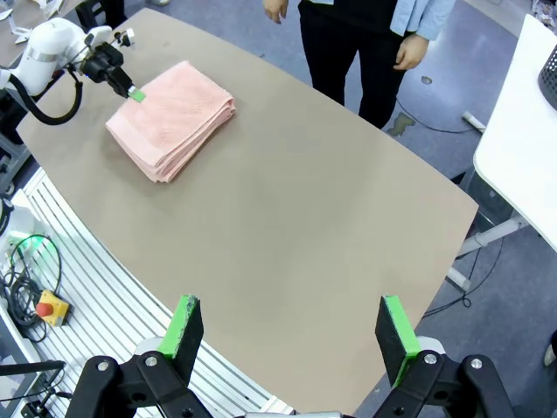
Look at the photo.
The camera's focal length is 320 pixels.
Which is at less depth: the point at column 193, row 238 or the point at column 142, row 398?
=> point at column 142, row 398
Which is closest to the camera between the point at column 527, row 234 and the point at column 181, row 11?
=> point at column 527, row 234
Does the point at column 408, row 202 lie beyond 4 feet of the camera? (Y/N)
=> N.
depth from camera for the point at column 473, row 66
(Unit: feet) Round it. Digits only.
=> 6
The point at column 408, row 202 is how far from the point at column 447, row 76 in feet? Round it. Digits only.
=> 6
